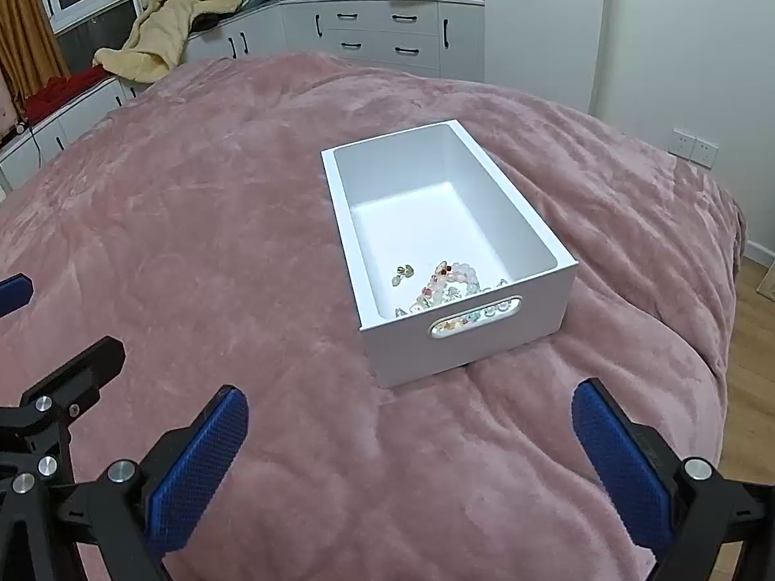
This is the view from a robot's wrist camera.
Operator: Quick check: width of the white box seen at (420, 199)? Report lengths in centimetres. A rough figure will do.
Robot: 18 centimetres
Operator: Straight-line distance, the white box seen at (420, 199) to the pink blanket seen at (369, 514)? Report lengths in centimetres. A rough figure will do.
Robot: 41 centimetres
